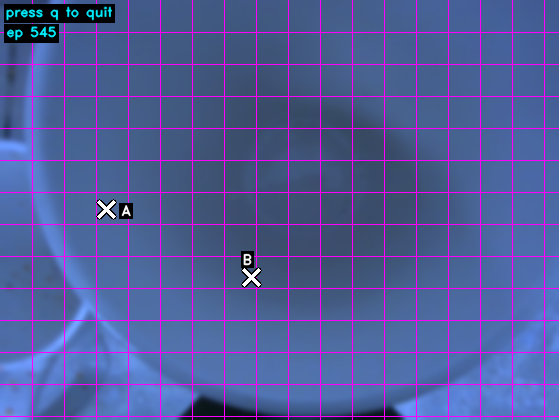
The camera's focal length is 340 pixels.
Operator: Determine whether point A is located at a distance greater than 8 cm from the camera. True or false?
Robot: false
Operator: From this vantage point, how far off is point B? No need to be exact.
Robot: 9 cm
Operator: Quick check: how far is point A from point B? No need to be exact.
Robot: 4 cm
